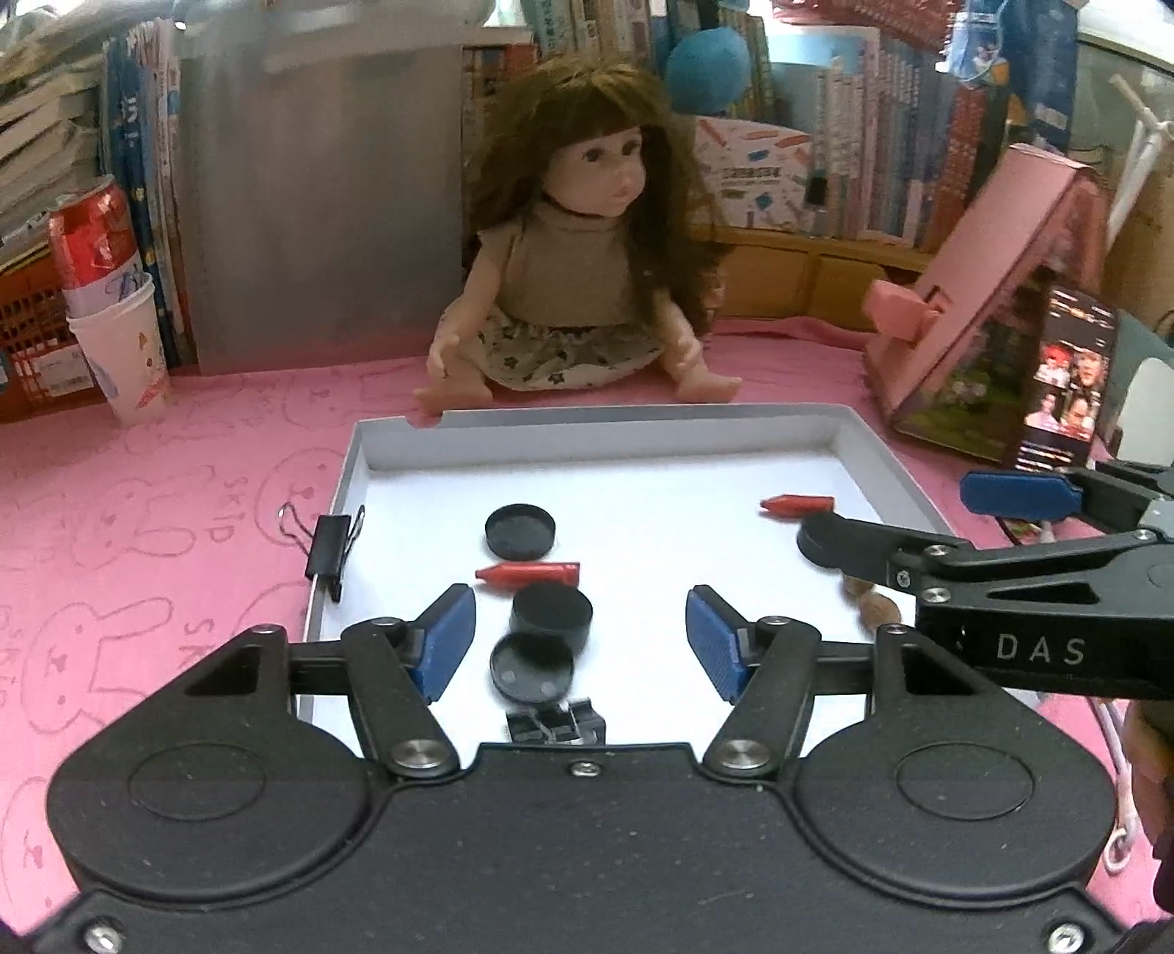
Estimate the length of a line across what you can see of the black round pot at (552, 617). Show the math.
Physical size ≈ 3.3 cm
Edge pixels: (513, 598), (590, 625)
Apparent size = √((590 - 513)² + (625 - 598)²) = 82 px
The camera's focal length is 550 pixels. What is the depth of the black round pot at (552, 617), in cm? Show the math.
Depth = focal length · physical size / apparent size = 550 · 3.3 / 82 = 22.1 cm
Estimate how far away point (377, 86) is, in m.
0.309
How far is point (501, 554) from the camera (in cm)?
25.1
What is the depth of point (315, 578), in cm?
19.2
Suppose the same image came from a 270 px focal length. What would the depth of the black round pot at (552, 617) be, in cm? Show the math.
Depth = focal length · physical size / apparent size = 270 · 3.3 / 82 = 10.9 cm
